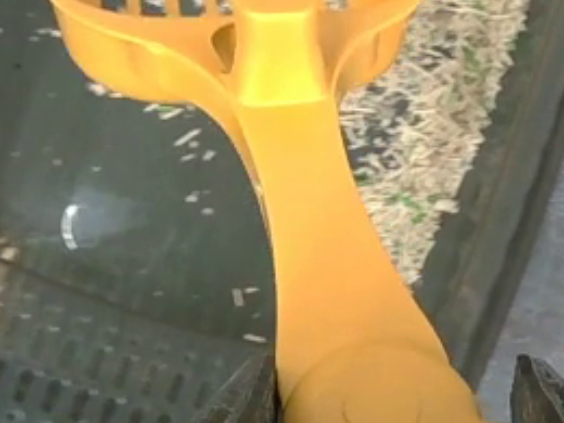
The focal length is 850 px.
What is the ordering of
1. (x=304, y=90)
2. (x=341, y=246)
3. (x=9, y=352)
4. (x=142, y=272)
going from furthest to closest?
(x=142, y=272) → (x=9, y=352) → (x=304, y=90) → (x=341, y=246)

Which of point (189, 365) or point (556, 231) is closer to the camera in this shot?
point (189, 365)

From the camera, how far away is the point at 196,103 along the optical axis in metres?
0.195

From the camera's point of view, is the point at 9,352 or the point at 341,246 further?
the point at 9,352

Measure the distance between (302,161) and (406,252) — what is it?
0.230m

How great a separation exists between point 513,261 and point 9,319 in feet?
0.610

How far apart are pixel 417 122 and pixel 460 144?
0.023 m

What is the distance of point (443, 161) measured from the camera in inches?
15.42

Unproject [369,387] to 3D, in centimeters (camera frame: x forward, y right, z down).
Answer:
(12.7, 1.3, 2.7)

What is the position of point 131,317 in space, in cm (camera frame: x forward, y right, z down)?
(32.0, -5.4, 3.9)

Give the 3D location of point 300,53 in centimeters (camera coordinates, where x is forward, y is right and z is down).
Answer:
(17.4, 0.4, -3.2)

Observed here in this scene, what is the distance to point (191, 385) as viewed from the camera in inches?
12.46

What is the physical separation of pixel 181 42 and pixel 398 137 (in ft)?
0.696

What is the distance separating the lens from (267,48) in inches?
6.85

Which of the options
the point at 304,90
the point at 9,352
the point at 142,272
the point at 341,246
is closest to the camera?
the point at 341,246

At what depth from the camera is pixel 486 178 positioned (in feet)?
1.275

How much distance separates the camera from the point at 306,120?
0.176m

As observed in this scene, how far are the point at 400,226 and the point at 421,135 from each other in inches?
1.72

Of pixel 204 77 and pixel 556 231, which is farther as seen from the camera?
pixel 556 231

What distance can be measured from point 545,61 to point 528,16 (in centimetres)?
9.2

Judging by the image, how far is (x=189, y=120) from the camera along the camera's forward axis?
390 mm

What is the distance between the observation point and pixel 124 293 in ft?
1.257

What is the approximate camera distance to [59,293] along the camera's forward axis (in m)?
0.319
